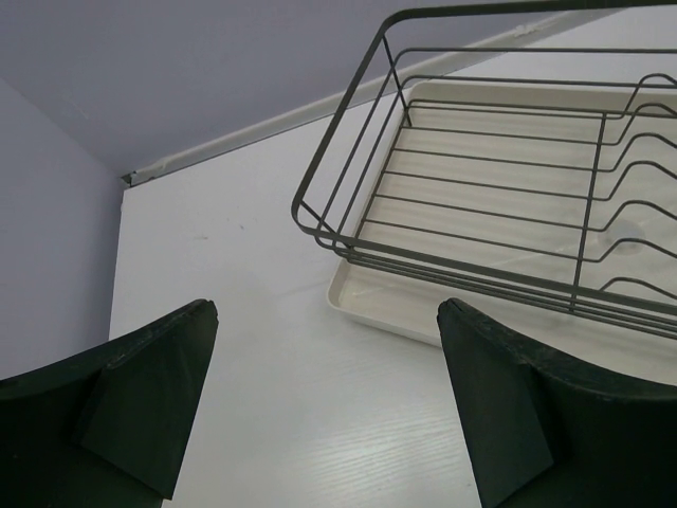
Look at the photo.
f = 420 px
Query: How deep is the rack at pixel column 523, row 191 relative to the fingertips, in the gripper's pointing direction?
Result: 208 millimeters forward.
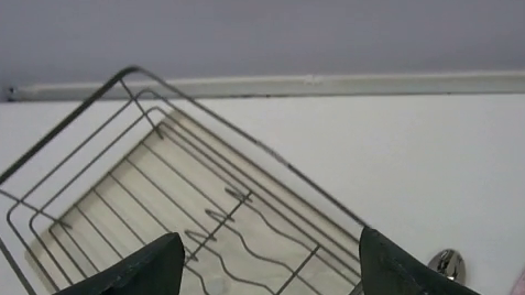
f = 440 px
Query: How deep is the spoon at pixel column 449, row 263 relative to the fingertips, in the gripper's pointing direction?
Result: 140 millimeters forward.
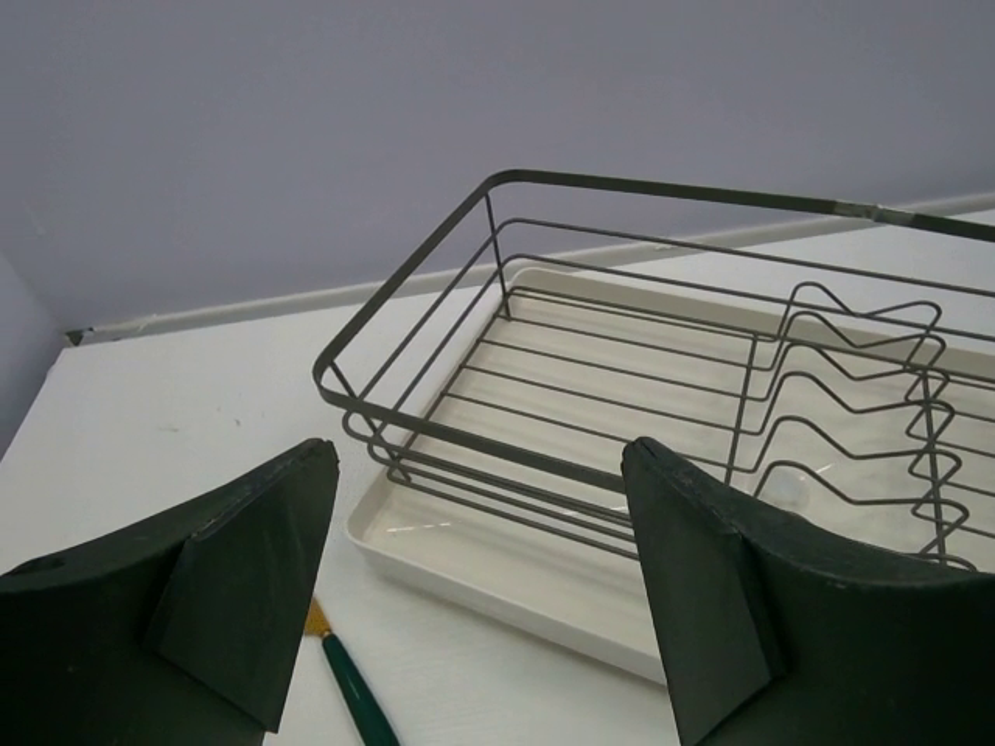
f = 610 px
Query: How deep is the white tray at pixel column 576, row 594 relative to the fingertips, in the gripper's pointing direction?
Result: 38 millimeters forward.
